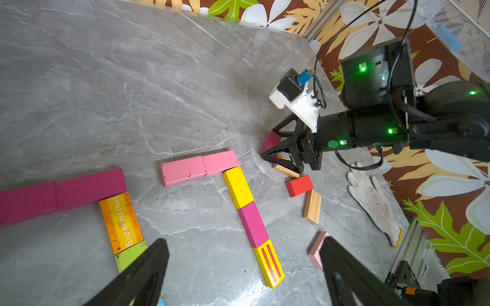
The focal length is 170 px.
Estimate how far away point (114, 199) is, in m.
0.200
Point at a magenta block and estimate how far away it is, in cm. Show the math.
Position in the image: (79, 191)
Edge pixels: (87, 175), (93, 202)
Span in pixels = √((93 - 87)² + (202 - 175)²) = 28 px
True span ≈ 3.0 cm
Distance from the camera = focal length × true span / span in pixels = 170 × 3.0 / 28 = 18.2 cm
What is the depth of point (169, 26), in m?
0.354
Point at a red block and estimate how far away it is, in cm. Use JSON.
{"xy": [298, 186], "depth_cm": 35.1}
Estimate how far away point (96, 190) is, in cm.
19.4
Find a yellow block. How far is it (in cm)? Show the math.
Position in the image: (239, 188)
Edge pixels: (231, 169), (245, 205)
Span in pixels = √((245 - 231)² + (205 - 169)²) = 39 px
True span ≈ 6.0 cm
Distance from the camera = focal length × true span / span in pixels = 170 × 6.0 / 39 = 26.2 cm
